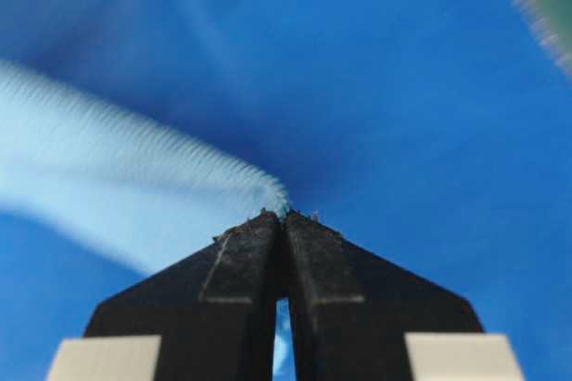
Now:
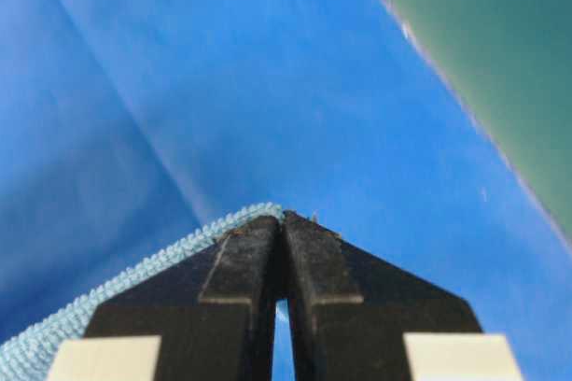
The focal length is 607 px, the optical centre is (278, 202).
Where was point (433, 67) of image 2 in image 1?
out of view
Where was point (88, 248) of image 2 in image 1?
hidden
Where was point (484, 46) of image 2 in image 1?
out of view
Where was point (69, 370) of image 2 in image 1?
on the gripper
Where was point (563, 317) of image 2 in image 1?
out of view
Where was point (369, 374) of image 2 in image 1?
on the gripper
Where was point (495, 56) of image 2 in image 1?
out of view
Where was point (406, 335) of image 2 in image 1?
on the gripper
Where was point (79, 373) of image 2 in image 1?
on the gripper
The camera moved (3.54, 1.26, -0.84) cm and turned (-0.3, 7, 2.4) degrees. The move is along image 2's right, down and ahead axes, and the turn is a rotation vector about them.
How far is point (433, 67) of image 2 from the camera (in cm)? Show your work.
Same point in image 1: out of view, so can't triangulate
Estimated depth: about 35.9 cm
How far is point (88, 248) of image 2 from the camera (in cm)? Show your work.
Same point in image 1: hidden, so can't triangulate
Estimated depth: about 31.9 cm
